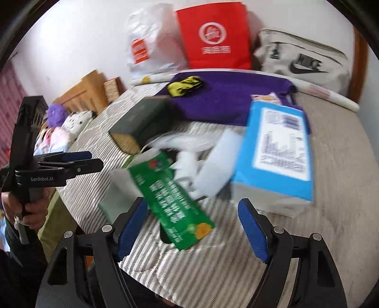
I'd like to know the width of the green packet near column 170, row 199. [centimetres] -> 5.0 cm
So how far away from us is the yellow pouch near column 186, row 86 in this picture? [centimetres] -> 34.4 cm
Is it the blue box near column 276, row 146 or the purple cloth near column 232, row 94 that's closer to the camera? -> the blue box
